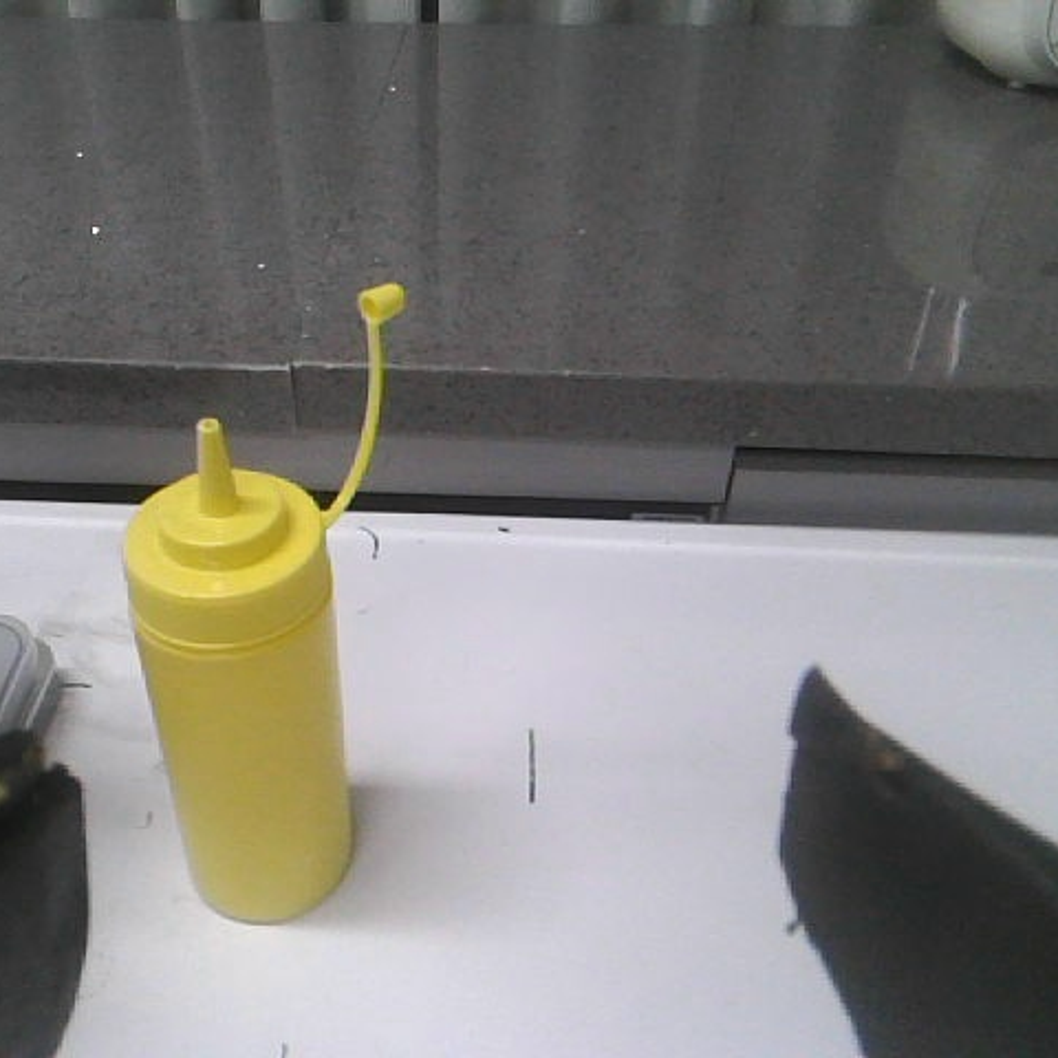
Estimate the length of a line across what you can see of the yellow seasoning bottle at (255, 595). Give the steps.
Actual span ≈ 6.0 cm
Opposite edges: (128, 584), (330, 603)
Span in the image = √((330 − 128)² + (603 − 584)²) = 203 px
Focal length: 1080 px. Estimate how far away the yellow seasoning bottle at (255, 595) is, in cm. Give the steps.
Distance from the camera = focal length × actual span / span in the image = 1080 × 6.0 / 203 = 31.9 cm
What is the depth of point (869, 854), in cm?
9.5
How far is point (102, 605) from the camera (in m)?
0.534
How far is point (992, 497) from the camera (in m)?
0.557
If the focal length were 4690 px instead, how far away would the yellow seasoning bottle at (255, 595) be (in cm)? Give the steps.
Distance from the camera = focal length × actual span / span in the image = 4690 × 6.0 / 203 = 138.6 cm
